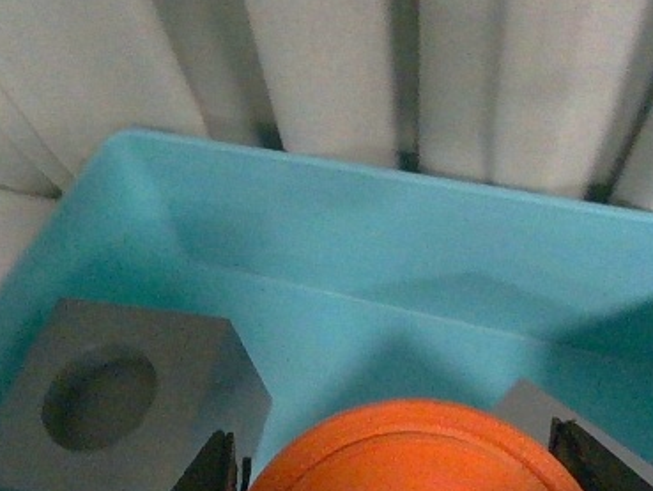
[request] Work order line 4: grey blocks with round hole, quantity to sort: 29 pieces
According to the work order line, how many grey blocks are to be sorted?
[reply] 29 pieces
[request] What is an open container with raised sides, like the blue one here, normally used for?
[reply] Holding or storing things
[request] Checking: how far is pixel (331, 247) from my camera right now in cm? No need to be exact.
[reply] around 38 centimetres
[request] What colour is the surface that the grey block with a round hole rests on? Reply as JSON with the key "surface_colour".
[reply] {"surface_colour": "blue"}
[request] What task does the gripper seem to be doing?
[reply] Handling a rounded object
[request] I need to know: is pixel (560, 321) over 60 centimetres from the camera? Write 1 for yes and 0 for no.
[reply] 0
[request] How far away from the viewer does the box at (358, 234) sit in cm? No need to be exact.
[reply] around 36 centimetres
